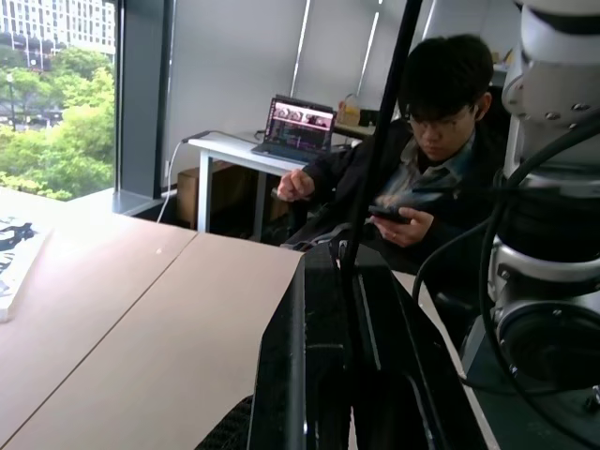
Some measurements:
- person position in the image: (440,121)
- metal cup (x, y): Not visible
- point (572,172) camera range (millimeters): 203
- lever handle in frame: No
